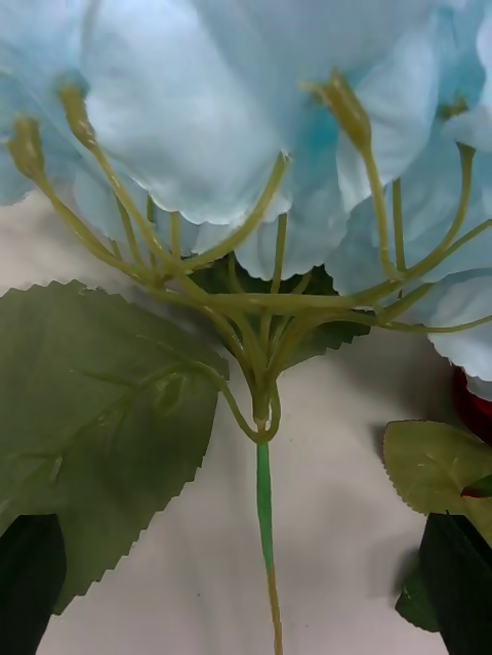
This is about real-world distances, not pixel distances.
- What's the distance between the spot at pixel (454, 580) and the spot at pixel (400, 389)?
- About 72mm
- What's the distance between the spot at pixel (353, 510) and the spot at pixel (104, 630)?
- About 107mm
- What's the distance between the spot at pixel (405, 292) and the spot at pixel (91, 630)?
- About 168mm
